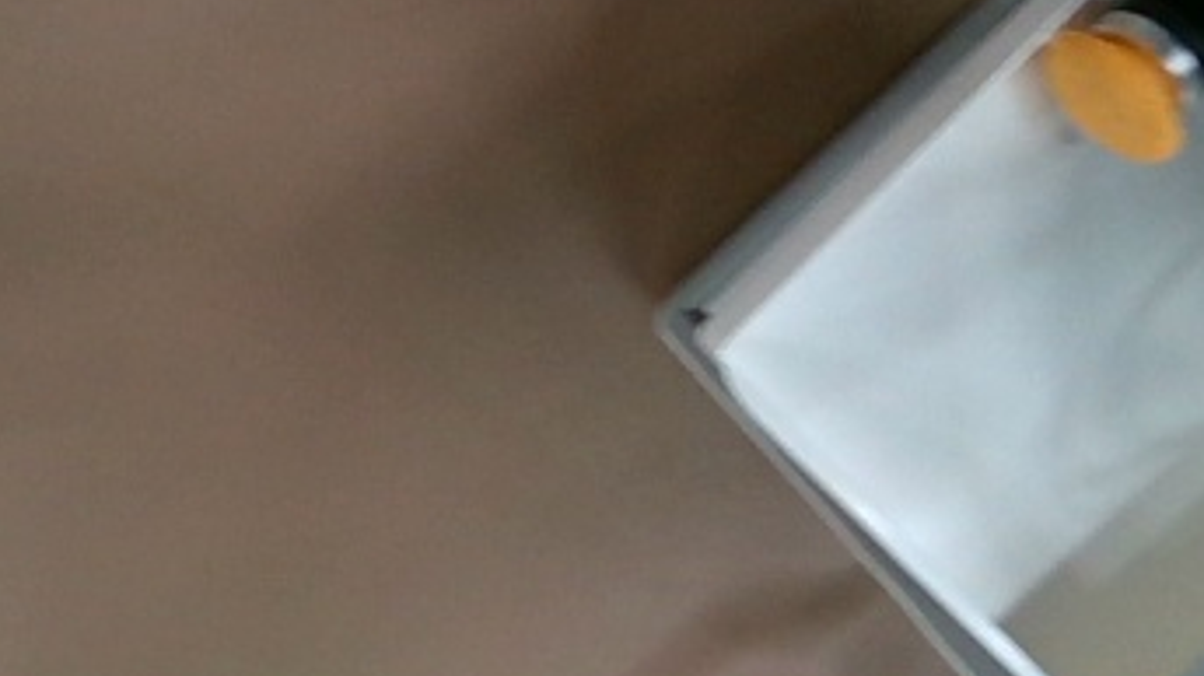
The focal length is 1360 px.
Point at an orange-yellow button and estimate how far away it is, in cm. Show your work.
Location: (1111, 82)
Edge pixels: (1060, 31), (1179, 150)
Size in pixels = √((1179 − 1060)² + (150 − 31)²) = 168 px
True size ≈ 4.9 cm
Distance = focal length × true size ÷ size in pixels = 1360 × 4.9 ÷ 168 = 39.7 cm
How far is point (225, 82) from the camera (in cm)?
47.6
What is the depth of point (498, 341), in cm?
57.7
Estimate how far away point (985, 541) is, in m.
0.46
